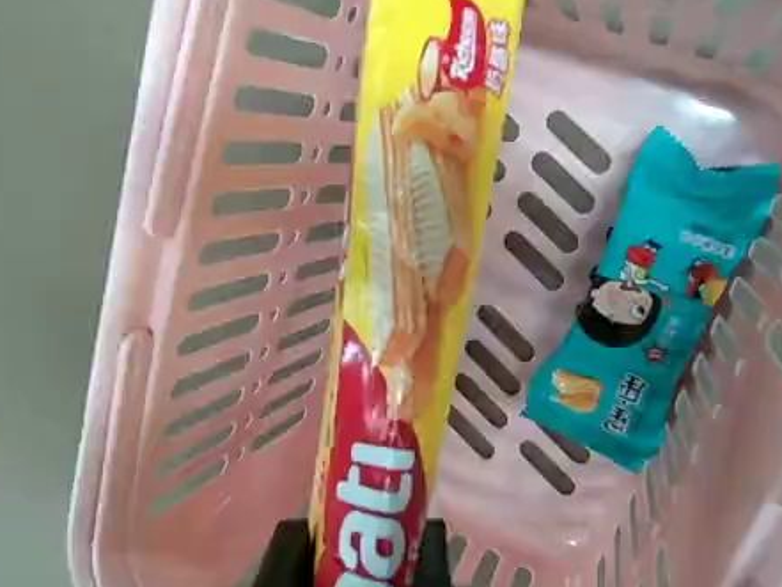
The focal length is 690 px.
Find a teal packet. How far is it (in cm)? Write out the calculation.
Location: (690, 220)
Opposite edges: (582, 443), (710, 168)
Size in the image = sqrt((710 - 582)^2 + (443 - 168)^2) = 303 px
True size: about 12.2 cm
Depth = focal length * true size / size in the image = 690 * 12.2 / 303 = 27.8 cm
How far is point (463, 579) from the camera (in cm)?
30.7
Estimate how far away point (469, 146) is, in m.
0.106
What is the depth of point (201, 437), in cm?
26.2
